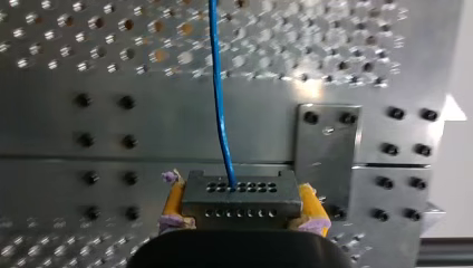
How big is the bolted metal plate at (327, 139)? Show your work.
Actual size ≈ 8.4 cm
Edge pixels: (324, 205), (329, 105)
Size in pixels = √((329 − 324)² + (205 − 105)²) = 100 px
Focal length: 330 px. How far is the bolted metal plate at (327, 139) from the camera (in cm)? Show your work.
Depth = focal length × actual size / size in pixels = 330 × 8.4 / 100 = 27.7 cm
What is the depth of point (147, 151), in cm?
25.9
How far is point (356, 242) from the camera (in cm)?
30.0
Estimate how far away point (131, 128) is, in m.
0.253
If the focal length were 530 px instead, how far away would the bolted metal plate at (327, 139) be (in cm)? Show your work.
Depth = focal length × actual size / size in pixels = 530 × 8.4 / 100 = 44.5 cm
